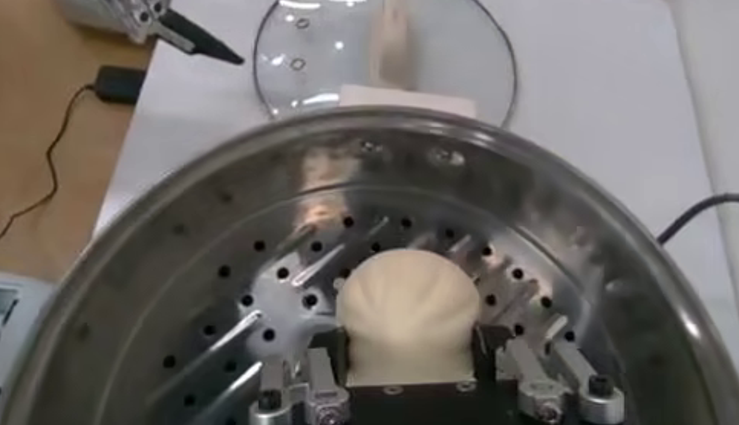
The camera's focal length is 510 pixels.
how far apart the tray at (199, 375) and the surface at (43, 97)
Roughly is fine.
approx. 144 cm

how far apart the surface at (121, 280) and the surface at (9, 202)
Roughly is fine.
approx. 126 cm

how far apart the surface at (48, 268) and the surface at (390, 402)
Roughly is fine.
approx. 127 cm

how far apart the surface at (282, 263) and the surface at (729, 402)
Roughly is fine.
approx. 22 cm

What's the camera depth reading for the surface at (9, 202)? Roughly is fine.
approx. 124 cm

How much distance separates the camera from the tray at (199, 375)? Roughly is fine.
approx. 26 cm

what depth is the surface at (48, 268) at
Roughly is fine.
approx. 117 cm

